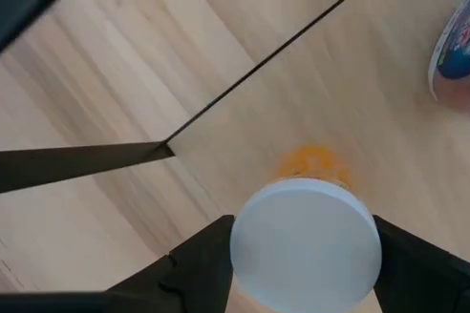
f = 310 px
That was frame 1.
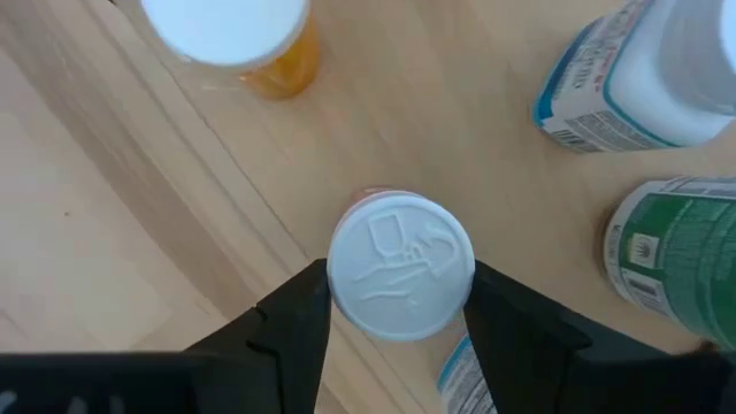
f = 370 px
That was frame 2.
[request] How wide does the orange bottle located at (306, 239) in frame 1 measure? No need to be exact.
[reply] Roughly 4 centimeters
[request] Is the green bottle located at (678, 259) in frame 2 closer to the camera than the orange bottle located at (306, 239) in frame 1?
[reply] No
